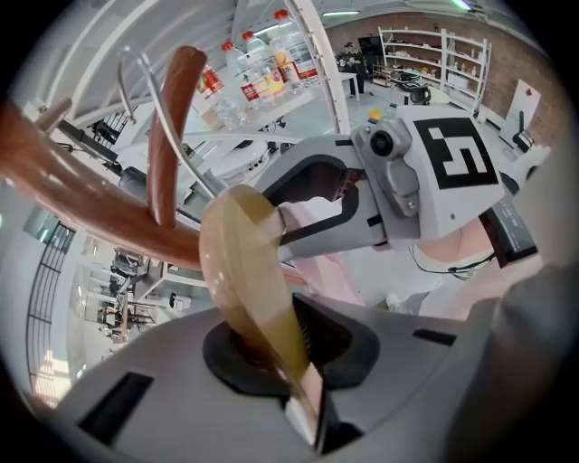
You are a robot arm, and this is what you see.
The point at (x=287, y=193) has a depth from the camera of 126 millimeters.
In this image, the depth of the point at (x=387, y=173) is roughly 80 millimeters.
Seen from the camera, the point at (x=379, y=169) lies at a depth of 85 millimeters.
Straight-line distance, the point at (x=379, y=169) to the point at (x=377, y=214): 34 millimeters.
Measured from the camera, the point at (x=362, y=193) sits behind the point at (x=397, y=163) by 22 millimeters.
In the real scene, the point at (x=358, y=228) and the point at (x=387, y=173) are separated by 45 millimeters, point to point.
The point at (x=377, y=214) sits 92 millimeters from the camera.
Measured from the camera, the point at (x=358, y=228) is 95 millimeters away.
